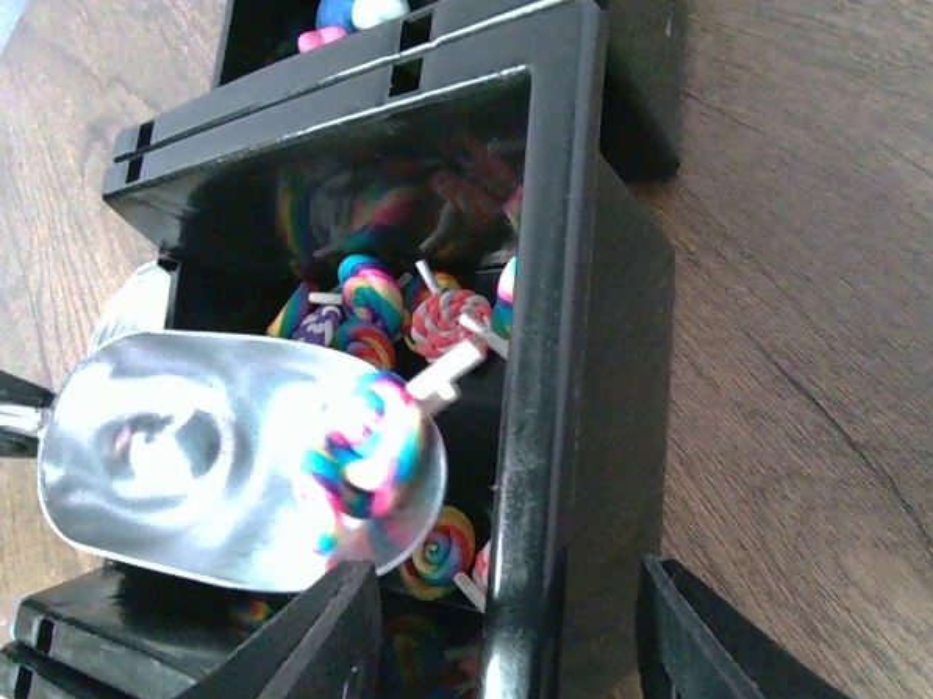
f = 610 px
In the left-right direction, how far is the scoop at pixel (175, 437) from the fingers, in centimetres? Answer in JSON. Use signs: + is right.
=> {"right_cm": -8.4}
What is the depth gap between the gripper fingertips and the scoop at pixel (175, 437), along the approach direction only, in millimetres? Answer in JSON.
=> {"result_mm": 60}
